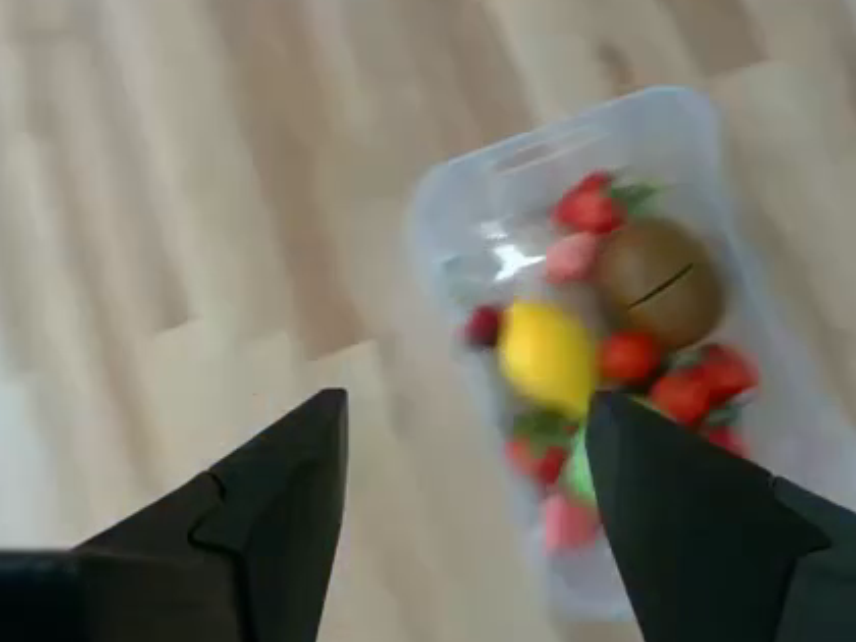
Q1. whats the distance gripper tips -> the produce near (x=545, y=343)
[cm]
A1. 20.6

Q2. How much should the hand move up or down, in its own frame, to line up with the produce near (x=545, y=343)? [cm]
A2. 6.5 down

